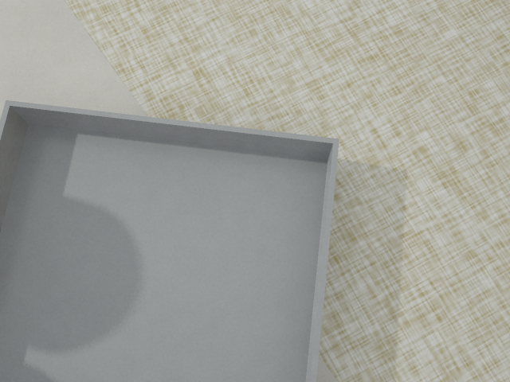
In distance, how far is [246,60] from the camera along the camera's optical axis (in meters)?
0.341

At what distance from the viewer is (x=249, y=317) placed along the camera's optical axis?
294 millimetres

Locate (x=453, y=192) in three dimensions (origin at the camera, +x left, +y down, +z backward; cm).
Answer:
(-11.1, 0.1, -31.6)

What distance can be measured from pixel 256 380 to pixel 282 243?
7.2 centimetres

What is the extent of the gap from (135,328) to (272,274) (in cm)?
7.7

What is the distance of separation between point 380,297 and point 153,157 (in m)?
0.147

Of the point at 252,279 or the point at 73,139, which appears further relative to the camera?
the point at 73,139

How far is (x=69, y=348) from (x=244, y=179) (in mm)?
128

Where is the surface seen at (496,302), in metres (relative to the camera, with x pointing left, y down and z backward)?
(-0.128, 0.059, -0.298)

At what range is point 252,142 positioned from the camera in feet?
1.008

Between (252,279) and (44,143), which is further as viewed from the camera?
(44,143)

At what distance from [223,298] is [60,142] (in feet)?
0.427

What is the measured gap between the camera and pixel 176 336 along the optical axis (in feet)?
0.959

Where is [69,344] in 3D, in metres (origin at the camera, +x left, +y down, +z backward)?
(0.096, 0.080, -0.292)

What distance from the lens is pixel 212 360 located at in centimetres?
28.9

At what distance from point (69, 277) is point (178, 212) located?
67mm

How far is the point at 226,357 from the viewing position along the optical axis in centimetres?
28.9

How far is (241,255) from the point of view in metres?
0.304

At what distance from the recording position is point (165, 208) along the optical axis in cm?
31.2

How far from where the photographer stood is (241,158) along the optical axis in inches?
12.57
